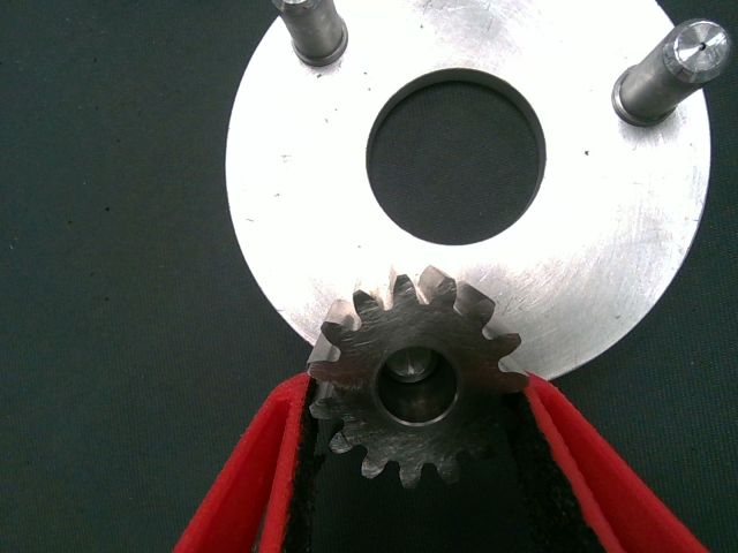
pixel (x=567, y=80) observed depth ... 4.7 inches
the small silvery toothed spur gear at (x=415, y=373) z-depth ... 3.5 inches
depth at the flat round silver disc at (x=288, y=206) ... 5.1 inches
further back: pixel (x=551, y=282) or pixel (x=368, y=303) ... pixel (x=551, y=282)
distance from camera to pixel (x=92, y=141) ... 5.7 inches
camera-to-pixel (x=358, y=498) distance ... 5.4 inches
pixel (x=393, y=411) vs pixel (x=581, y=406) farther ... pixel (x=581, y=406)
